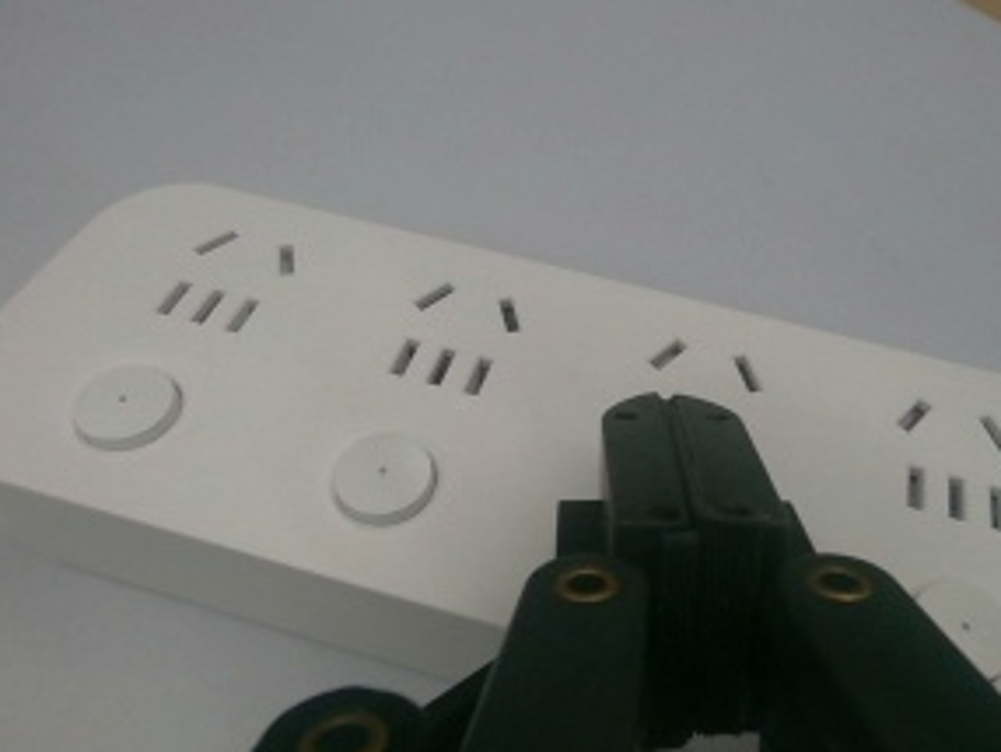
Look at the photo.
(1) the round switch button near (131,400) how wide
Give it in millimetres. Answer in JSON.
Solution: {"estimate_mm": 16}
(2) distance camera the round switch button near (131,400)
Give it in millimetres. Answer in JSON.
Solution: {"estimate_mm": 115}
